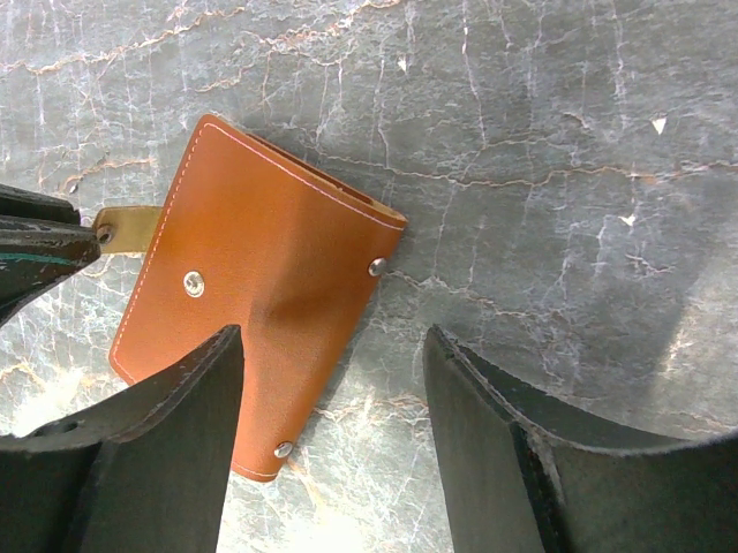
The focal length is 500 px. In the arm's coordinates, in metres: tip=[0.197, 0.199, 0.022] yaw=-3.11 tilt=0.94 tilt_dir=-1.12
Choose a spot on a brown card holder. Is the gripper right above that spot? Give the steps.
Brown card holder: pixel (271, 248)
Where the gripper would land: (342, 331)
Offset right in the image ≈ -0.020 m
Offset up in the image ≈ 0.026 m
Image right, in the arm's axes = (cos(yaw), sin(yaw)) = (cos(-3.11), sin(-3.11)) = (-1.000, -0.032)
Image up, in the arm's axes = (-sin(yaw), cos(yaw)) = (0.032, -1.000)
Move = offset right × image right + offset up × image up = -0.020 × (-1.000, -0.032) + 0.026 × (0.032, -1.000) = (0.021, -0.025) m
Target = tip + move = (0.197, 0.199) + (0.021, -0.025) = (0.218, 0.174) m
Distance to move = √(0.021² + (-0.025)²) = 0.033 m
Lined up (within 0.02 m)? 0.033 ≥ 0.02, so no
